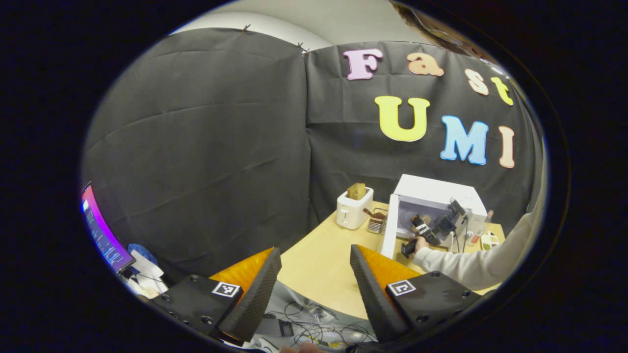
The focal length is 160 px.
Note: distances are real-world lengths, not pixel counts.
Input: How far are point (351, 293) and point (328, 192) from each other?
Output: 88.1 cm
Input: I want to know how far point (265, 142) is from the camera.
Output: 86.2 cm
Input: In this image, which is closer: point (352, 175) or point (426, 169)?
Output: point (426, 169)
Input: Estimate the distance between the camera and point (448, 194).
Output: 51.2 cm
